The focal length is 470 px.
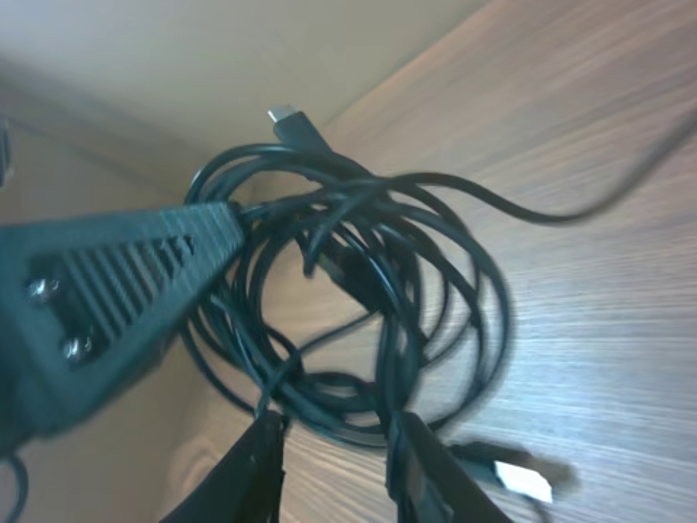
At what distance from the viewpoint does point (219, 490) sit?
6.2cm

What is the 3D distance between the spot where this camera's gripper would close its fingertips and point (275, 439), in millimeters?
14

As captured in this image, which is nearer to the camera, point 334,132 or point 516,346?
point 516,346

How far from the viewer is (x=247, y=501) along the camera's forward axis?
0.07m

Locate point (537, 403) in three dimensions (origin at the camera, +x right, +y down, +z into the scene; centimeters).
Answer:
(12.7, 9.5, 31.6)

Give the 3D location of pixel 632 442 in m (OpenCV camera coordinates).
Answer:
(0.158, 0.100, 0.262)

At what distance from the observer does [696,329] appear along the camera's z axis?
0.26 metres

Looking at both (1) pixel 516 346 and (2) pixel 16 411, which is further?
(1) pixel 516 346

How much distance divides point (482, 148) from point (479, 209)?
0.07 metres

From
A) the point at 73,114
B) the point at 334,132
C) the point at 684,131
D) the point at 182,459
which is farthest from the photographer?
the point at 73,114

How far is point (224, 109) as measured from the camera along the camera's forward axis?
2.806ft

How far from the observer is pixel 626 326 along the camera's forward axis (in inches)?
11.30

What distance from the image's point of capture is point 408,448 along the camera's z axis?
0.08 metres

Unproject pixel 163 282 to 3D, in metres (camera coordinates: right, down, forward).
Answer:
(-0.057, 0.006, 0.144)

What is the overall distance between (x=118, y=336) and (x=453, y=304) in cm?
31.4

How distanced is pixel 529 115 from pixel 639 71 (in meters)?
0.09

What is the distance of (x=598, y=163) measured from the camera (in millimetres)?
343

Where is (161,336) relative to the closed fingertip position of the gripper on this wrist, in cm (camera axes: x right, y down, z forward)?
(-5.7, -1.1, 5.2)

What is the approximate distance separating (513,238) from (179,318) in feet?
1.00

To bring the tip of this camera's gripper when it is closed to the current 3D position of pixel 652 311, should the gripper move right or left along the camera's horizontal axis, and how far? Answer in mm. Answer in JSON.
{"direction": "right", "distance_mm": 181}

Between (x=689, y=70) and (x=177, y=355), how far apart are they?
0.90 metres

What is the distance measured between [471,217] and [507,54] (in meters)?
0.18

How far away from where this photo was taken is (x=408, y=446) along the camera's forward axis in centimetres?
8.1

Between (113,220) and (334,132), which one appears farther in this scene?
(334,132)

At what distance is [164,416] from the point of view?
900 mm

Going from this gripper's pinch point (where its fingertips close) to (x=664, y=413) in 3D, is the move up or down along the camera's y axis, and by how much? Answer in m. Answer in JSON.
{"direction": "down", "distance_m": 0.047}

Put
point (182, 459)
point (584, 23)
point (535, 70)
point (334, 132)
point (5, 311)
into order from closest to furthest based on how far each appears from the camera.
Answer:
point (5, 311), point (584, 23), point (535, 70), point (334, 132), point (182, 459)
